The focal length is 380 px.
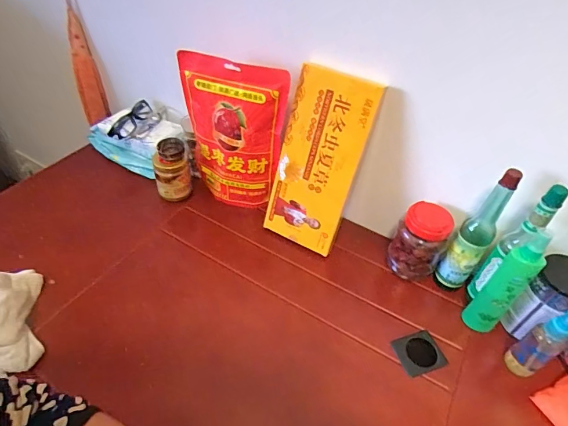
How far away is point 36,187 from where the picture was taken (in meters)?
0.806

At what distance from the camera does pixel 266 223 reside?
2.349 feet

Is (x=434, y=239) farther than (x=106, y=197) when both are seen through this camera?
No

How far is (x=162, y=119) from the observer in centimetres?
84.7

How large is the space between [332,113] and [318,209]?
163 millimetres

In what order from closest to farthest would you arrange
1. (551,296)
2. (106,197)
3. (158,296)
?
(551,296), (158,296), (106,197)

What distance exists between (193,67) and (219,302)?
391mm

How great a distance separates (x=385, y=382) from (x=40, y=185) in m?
0.779

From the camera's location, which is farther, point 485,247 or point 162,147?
point 162,147

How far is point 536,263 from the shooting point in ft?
1.612

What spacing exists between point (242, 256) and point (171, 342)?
0.181 metres

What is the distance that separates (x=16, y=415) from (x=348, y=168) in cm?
50.1

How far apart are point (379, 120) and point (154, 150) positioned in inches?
18.69

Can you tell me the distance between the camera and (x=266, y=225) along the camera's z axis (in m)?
0.716

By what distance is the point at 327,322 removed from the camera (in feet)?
1.943

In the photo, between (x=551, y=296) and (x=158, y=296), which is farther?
(x=158, y=296)

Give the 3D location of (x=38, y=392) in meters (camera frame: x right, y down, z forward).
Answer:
(-0.221, 0.161, 0.339)

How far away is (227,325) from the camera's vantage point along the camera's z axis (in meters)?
0.600

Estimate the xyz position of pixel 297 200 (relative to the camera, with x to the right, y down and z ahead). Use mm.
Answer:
(23, -22, 672)

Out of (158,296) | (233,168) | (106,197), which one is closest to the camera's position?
(158,296)

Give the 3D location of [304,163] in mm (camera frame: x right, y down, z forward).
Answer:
(35, -84, 647)

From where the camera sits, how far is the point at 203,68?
62.9cm

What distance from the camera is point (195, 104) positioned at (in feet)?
2.237
